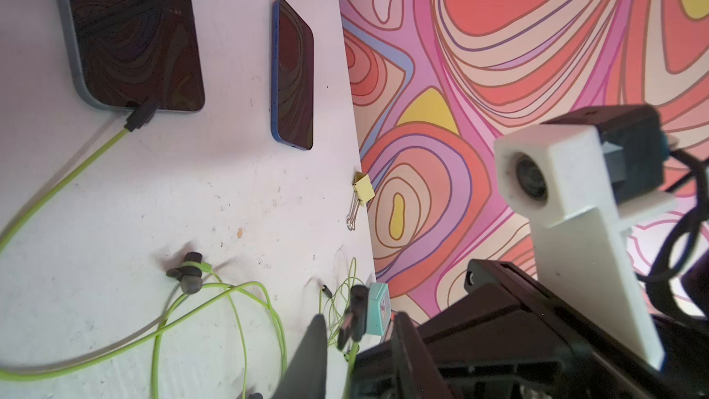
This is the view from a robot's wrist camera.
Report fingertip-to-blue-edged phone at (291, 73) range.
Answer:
about 274 millimeters
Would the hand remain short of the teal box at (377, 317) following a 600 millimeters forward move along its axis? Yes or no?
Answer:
no
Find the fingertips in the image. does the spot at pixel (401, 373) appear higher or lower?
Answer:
lower
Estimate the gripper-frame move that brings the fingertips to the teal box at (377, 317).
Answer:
right: 33 millimeters, down: 327 millimeters, forward: 252 millimeters
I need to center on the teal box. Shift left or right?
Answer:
right
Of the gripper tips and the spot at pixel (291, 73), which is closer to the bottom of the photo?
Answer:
the gripper tips
